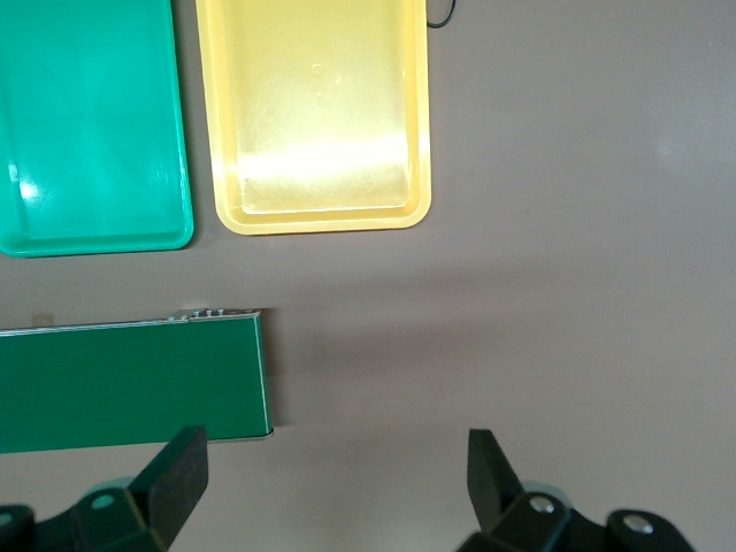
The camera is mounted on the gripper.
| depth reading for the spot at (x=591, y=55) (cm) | 55 |
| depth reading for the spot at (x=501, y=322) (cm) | 60 |
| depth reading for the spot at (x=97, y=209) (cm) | 57 |
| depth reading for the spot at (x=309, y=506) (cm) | 64 |
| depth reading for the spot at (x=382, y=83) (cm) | 55 |
